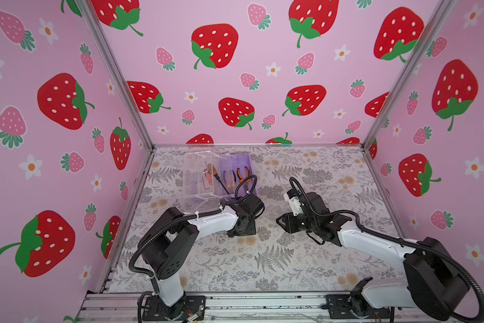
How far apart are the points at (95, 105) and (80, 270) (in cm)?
57.7
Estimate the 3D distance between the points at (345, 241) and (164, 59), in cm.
92.7
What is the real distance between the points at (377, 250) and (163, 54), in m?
0.980
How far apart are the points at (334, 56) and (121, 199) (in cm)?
109.4
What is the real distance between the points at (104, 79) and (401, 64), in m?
1.211
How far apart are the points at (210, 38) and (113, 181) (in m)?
0.699
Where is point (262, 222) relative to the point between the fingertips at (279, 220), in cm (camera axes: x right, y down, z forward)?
-5.8, 3.1, 8.1
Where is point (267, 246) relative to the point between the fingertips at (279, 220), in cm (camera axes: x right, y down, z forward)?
-4.5, 10.7, 1.7
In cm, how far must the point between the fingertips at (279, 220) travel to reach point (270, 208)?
13.0
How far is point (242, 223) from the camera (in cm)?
69.6
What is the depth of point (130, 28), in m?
0.829
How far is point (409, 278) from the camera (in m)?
0.452
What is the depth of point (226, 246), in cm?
89.2
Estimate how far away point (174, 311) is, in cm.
65.3
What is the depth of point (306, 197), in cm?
67.6
